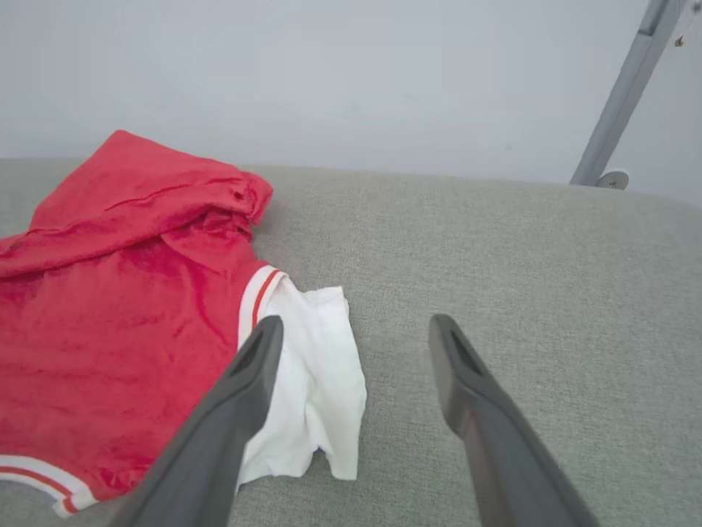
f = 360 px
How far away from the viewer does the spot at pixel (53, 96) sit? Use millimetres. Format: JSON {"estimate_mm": 519}
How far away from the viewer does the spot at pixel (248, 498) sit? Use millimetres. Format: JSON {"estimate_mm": 192}
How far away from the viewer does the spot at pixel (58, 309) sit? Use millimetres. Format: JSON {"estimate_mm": 258}
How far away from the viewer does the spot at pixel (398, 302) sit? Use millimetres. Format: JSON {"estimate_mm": 266}
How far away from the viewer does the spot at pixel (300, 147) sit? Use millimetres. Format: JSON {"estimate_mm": 538}
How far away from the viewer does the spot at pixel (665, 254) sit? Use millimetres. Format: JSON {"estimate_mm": 307}
